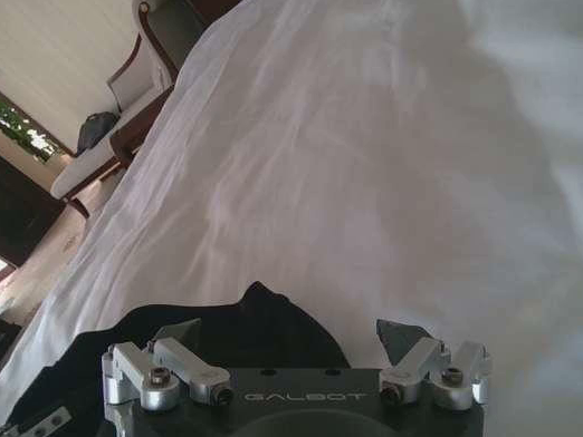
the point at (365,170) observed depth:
31.6 cm
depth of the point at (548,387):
16.7 cm
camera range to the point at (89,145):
344.0 cm
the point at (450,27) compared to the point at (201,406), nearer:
the point at (201,406)
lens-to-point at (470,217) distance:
24.3 cm
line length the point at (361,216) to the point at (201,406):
19.0 cm
